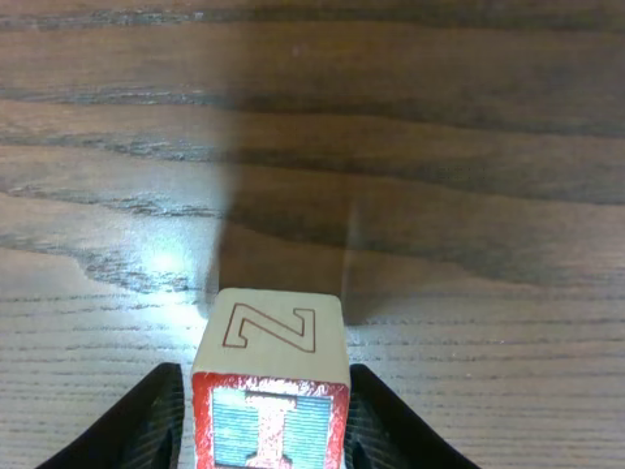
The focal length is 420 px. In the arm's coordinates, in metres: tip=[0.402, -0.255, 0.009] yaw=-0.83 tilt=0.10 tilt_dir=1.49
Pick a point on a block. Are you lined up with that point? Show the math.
Block: at (271, 375)
Going straight down, the gripper lands at: (254, 384)
Offset right in the image ≈ 0.004 m
Offset up in the image ≈ 0.014 m
Image right, in the arm's axes = (cos(yaw), sin(yaw)) = (cos(-0.83), sin(-0.83)) = (0.675, -0.738)
Image up, in the arm's axes = (-sin(yaw), cos(yaw)) = (0.738, 0.675)
Move = offset right × image right + offset up × image up = 0.004 × (0.675, -0.738) + 0.014 × (0.738, 0.675) = (0.013, 0.006) m
New position = tip + move = (0.402, -0.255) + (0.013, 0.006) = (0.415, -0.249) m
Length of the move = √(0.013² + 0.006²) = 0.014 m
Lined up (within 0.02 m)? 0.014 < 0.02, so yes
